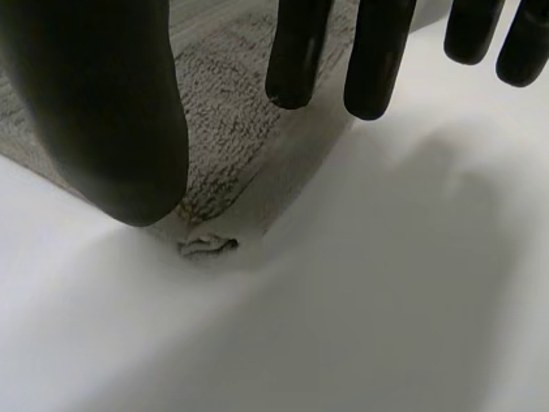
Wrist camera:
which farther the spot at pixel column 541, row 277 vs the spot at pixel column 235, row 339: The spot at pixel column 541, row 277
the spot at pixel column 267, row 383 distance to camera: 0.111 m
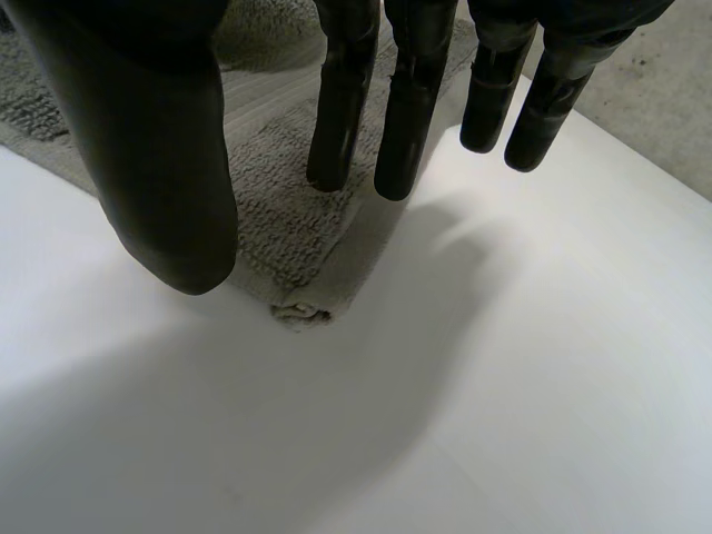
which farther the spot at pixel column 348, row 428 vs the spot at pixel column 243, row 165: The spot at pixel column 243, row 165
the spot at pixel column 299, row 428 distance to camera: 0.105 m
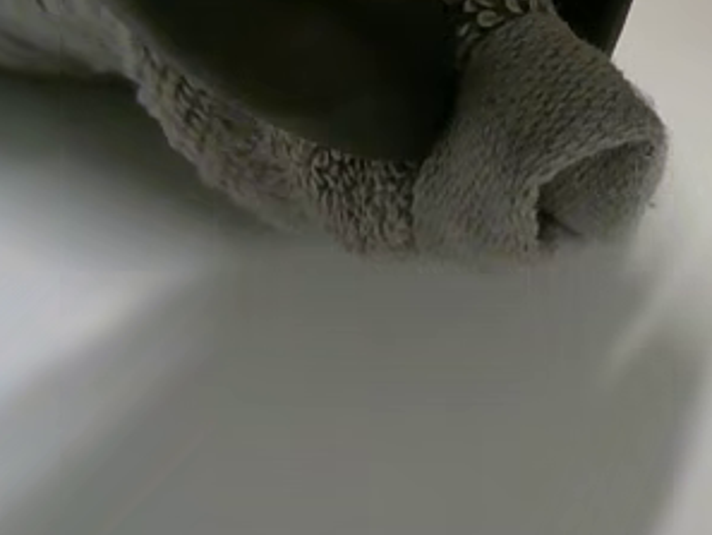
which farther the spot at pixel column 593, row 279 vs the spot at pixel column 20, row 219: The spot at pixel column 593, row 279
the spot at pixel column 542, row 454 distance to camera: 0.181 m
